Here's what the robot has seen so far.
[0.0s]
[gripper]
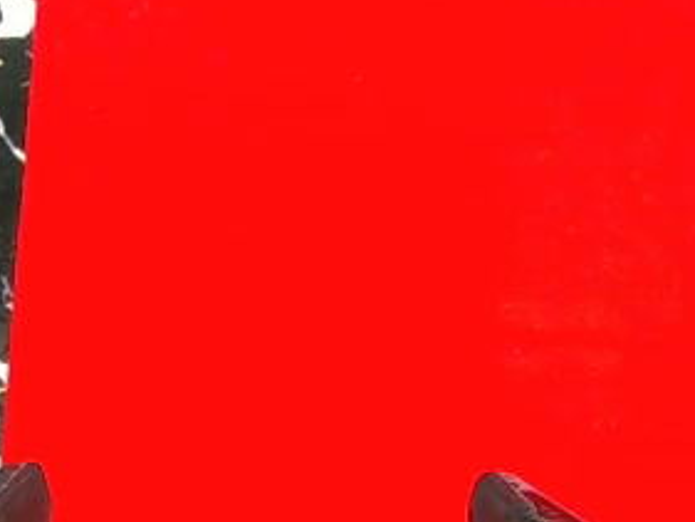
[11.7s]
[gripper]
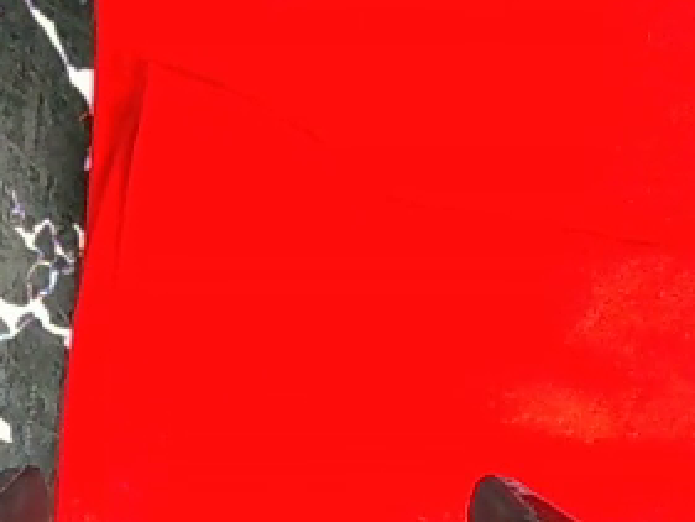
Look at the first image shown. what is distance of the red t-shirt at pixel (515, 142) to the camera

399mm

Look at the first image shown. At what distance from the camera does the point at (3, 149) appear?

345mm

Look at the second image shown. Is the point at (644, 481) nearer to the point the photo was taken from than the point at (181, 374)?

No

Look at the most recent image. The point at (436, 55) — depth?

279mm

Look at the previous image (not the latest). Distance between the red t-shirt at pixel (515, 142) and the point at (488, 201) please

28mm

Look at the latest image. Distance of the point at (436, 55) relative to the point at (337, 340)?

84mm

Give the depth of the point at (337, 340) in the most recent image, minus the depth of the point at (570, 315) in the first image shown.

-111mm

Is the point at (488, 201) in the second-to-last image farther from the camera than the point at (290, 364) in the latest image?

Yes

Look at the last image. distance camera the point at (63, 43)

256mm

